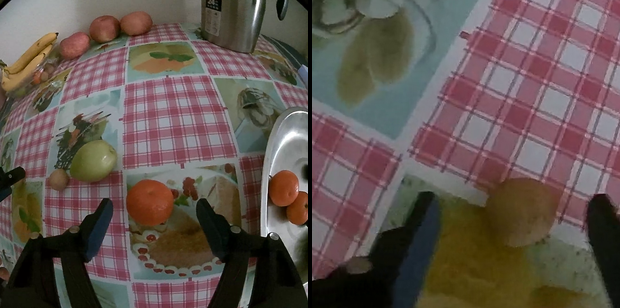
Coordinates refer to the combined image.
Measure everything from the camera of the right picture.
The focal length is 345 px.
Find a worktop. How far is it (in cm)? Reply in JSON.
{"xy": [561, 62], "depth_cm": 15.6}
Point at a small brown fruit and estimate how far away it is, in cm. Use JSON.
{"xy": [522, 212], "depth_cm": 11.2}
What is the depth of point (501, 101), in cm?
14.7
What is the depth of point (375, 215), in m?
0.12
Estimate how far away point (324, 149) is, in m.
0.13
